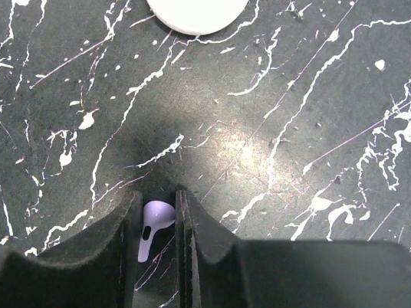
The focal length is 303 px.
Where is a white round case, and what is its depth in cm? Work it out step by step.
Location: (197, 2)
Endpoints: (149, 6), (246, 6)
Span in the image = 246 - 149 = 97 px
Real span ~ 4.3 cm
Distance from the camera = focal length * real span / span in the image = 303 * 4.3 / 97 = 13.4 cm
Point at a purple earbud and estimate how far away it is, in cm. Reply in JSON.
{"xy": [156, 219], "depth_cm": 14.3}
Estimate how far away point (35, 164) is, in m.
0.153
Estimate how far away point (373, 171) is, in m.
0.151
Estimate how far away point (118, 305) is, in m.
0.077
